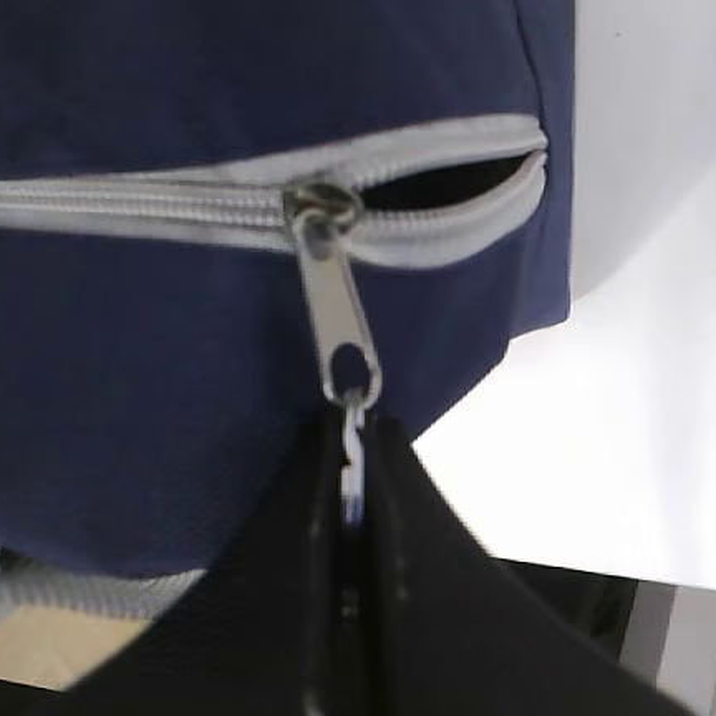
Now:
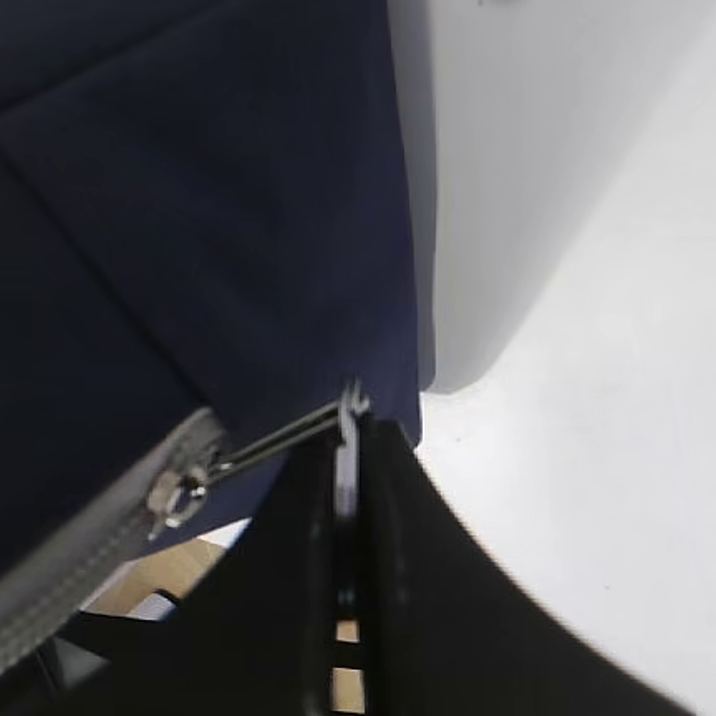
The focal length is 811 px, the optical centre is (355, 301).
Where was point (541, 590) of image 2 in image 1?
[572, 488]
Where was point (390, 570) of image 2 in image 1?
on the gripper
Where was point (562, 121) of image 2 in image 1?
[667, 106]
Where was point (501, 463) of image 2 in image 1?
[562, 373]
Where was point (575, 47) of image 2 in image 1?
[686, 58]
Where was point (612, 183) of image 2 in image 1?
[695, 147]
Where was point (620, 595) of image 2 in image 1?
[643, 478]
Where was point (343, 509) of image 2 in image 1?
on the gripper
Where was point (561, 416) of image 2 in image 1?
[622, 327]
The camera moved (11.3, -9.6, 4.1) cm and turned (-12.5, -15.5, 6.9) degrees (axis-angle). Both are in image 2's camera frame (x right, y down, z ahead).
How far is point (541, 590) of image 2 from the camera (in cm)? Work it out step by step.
In image 1: (572, 488)
Lens distortion: small
Corrected for the turn = (572, 488) rotated by (12.5, 15.5, -6.9) degrees = (837, 275)
Disparity in y = 275 - 590 = -315 px
Pixels from centre = 275 - 301 = -26 px
Depth = (focal length * move down - pixels from centre * move ahead) / disparity = (811 * (-9.6) - (-26) * 4.1) / (-315) = (-7785.6 - (-106.6)) / (-315) = -7679 / (-315) = 24.4 cm
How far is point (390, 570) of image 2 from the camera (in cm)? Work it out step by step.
In image 1: it moves with the camera, so can't triangulate
Depth by eye ≈ 7.9 cm
